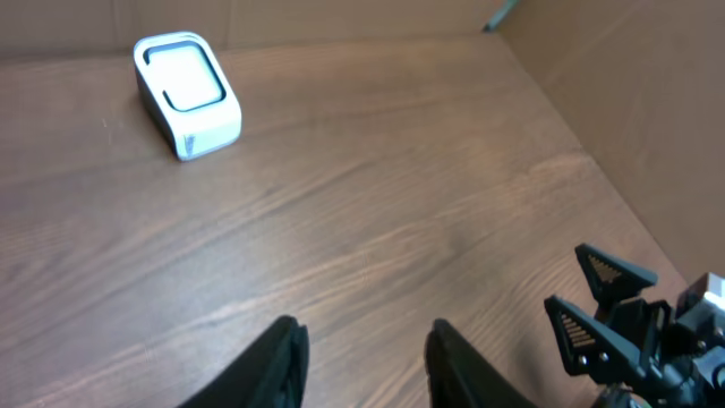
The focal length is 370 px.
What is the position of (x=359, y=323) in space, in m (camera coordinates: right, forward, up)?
(-0.005, 0.467, -0.150)

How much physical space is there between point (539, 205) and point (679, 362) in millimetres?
418

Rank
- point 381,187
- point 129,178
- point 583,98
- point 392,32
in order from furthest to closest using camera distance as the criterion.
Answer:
point 583,98
point 392,32
point 381,187
point 129,178

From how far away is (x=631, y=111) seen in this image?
80.7cm

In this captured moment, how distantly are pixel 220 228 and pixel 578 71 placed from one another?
0.874m

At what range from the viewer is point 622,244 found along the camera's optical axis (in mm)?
781

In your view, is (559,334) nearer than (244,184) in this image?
Yes

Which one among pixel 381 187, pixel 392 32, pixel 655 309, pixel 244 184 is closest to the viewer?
pixel 655 309

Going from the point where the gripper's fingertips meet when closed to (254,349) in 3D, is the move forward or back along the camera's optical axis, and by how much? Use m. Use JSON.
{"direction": "back", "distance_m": 0.022}

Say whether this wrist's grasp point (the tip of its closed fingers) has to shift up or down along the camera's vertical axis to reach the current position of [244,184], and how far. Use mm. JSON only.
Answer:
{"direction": "up", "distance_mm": 61}

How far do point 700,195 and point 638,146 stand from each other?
0.498ft

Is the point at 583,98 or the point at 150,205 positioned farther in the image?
the point at 583,98

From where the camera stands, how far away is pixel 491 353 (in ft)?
1.727

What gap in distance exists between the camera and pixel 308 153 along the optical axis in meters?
0.553

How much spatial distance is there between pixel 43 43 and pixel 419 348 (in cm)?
60.4

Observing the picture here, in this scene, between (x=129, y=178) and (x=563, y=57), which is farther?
(x=563, y=57)

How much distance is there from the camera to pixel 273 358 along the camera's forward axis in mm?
71

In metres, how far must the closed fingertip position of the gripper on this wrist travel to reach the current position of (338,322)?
0.379

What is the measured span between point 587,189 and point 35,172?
95.8 cm

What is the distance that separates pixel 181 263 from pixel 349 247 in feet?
0.686

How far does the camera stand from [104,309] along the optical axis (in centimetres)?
36.4

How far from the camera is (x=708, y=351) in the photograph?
1.043 ft

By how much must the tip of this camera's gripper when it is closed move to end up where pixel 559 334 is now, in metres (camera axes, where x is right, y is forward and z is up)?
(0.192, 0.263, -0.094)

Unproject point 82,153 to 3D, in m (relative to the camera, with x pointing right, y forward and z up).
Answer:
(-0.325, 0.421, 0.059)

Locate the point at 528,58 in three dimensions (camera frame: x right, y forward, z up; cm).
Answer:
(42.8, 94.8, 38.0)

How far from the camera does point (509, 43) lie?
0.976 meters

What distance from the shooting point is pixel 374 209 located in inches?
21.88
